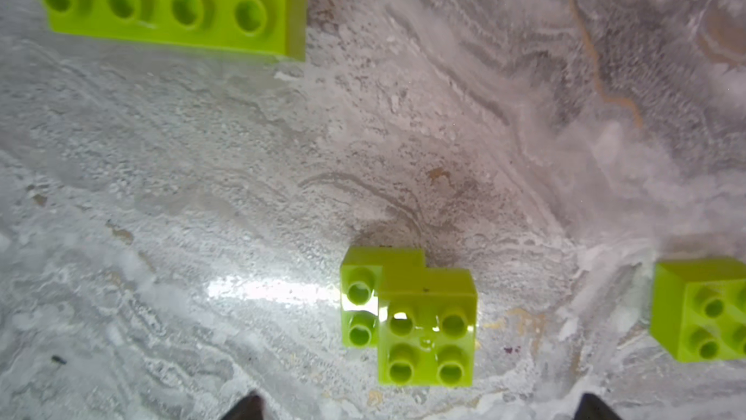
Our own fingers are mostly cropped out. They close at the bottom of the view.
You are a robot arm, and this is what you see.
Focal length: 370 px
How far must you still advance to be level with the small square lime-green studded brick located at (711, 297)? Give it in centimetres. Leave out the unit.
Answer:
4.4
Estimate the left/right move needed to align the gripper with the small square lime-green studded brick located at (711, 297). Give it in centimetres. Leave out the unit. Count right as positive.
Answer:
10.7
